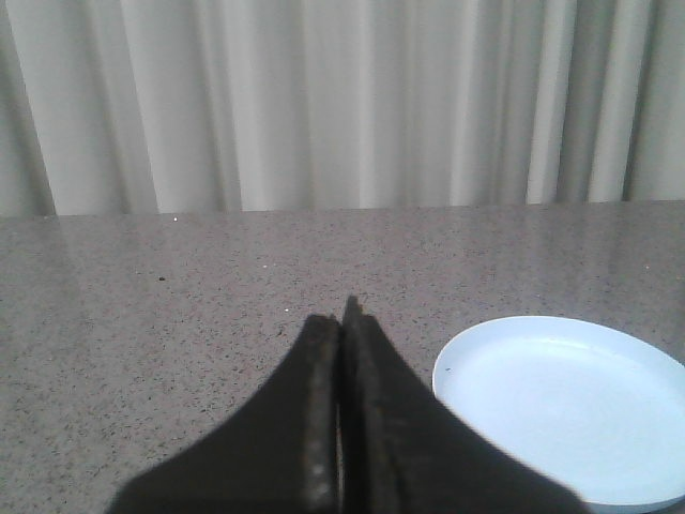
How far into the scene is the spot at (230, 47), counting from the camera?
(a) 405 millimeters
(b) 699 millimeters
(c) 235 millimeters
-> (b)
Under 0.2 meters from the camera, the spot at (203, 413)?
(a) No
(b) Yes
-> (a)
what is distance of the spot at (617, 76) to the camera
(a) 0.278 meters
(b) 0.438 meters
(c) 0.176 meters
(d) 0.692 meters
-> (d)
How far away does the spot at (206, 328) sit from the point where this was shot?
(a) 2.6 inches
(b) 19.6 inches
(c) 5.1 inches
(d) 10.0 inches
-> (b)
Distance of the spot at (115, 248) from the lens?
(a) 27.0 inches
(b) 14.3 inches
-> (a)
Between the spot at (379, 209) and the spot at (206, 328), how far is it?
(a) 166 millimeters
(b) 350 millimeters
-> (b)
